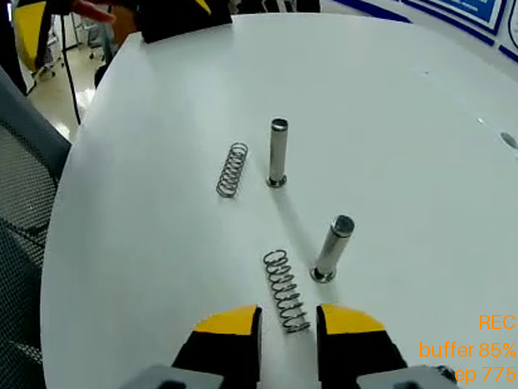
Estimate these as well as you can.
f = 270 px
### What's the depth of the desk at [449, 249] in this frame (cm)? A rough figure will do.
17 centimetres

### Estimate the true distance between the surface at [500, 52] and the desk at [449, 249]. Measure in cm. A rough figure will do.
224 centimetres

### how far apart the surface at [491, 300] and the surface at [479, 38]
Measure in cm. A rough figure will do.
238 centimetres

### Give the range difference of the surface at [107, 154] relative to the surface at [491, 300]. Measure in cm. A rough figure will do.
11 centimetres

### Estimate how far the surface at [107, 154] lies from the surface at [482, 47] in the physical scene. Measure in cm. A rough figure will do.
248 centimetres

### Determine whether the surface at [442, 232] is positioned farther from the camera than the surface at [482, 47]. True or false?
False

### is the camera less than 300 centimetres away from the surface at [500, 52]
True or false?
True

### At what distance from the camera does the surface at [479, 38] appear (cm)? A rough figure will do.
130 centimetres

